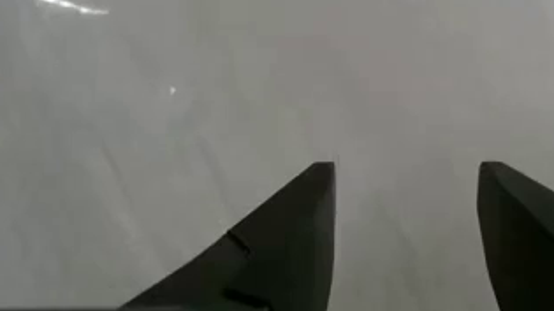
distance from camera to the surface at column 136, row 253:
15.7 cm.
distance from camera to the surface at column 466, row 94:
15.3 cm.
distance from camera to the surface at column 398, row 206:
14.9 cm.
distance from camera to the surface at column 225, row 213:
15.6 cm.
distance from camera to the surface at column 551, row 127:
14.7 cm.
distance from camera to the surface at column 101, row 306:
15.5 cm.
